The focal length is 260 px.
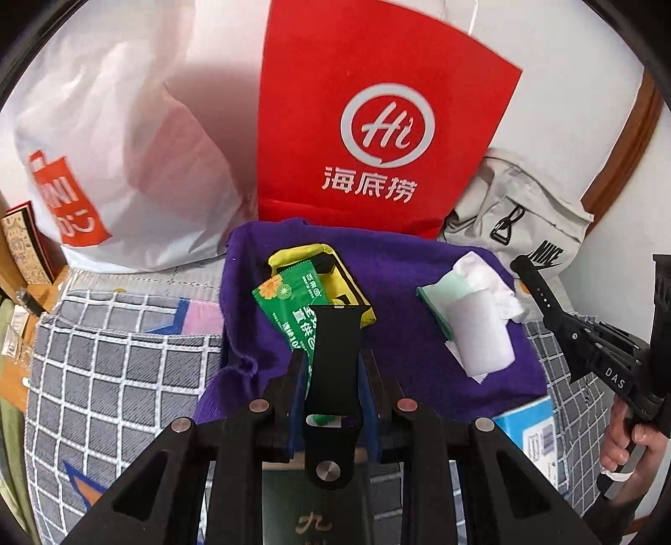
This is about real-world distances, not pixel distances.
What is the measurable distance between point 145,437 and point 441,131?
0.376 metres

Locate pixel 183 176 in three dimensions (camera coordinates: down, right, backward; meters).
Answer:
(-0.093, -0.119, -0.168)

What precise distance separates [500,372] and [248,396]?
0.905 feet

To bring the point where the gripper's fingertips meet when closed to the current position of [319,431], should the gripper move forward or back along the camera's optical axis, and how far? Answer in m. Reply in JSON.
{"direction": "back", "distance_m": 0.039}

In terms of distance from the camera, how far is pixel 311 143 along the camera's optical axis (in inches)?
7.92

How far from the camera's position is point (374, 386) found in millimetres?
90

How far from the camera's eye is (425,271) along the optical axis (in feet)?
1.007

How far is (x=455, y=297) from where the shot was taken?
0.871 feet

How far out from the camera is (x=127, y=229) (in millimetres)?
155

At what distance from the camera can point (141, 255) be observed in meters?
0.192

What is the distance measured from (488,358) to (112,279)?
403mm

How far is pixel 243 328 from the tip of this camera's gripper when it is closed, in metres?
0.103

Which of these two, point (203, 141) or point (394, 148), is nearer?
point (203, 141)

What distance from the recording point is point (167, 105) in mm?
119

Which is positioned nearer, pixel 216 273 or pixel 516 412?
pixel 516 412

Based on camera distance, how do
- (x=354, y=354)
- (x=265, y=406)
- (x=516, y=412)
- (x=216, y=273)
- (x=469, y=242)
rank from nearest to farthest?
(x=265, y=406), (x=354, y=354), (x=516, y=412), (x=216, y=273), (x=469, y=242)

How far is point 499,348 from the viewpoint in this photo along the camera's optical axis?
0.201 m

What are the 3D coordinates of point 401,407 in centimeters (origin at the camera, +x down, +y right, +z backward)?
(3.8, 2.3, -7.6)

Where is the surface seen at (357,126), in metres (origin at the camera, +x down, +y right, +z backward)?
(-0.141, 0.022, -0.187)

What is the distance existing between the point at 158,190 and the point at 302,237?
0.151m

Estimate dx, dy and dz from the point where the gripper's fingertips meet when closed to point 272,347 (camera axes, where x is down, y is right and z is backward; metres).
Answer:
(0.014, -0.052, -0.089)

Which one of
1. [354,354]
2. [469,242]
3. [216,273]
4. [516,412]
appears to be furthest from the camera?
[469,242]

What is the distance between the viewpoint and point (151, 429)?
0.508ft

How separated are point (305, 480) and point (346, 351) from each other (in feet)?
0.276

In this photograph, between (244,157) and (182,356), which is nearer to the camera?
(182,356)

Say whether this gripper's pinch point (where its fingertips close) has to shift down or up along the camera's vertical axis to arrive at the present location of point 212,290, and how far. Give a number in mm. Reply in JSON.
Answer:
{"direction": "up", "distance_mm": 36}

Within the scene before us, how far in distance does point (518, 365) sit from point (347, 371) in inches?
10.14
